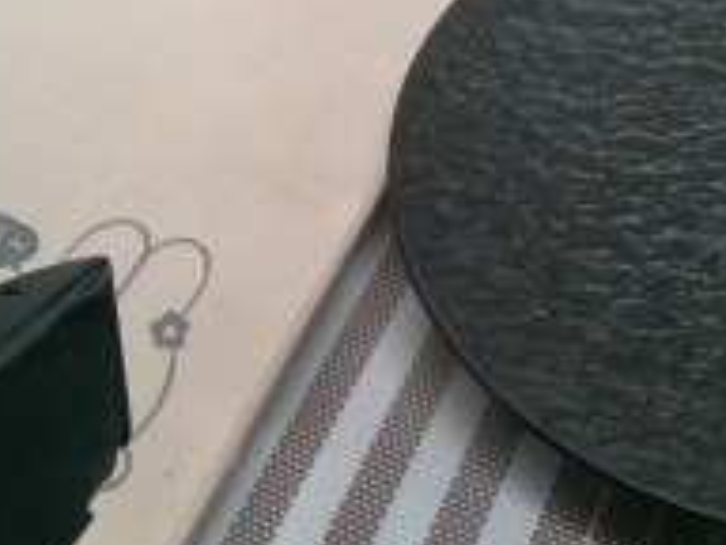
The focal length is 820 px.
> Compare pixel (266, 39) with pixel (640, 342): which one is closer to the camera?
Of pixel (266, 39) and pixel (640, 342), nearest the camera position is pixel (640, 342).
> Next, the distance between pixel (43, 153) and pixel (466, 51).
The distance from pixel (43, 153) to pixel (466, 51) is 145 millimetres.
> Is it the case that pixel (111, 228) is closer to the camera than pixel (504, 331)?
Nope
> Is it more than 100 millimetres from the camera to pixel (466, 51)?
Yep
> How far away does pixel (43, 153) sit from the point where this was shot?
The camera depth at pixel (43, 153) is 283 millimetres.
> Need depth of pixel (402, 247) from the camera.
In this image, the depth of pixel (402, 247) is roughly 211 millimetres.
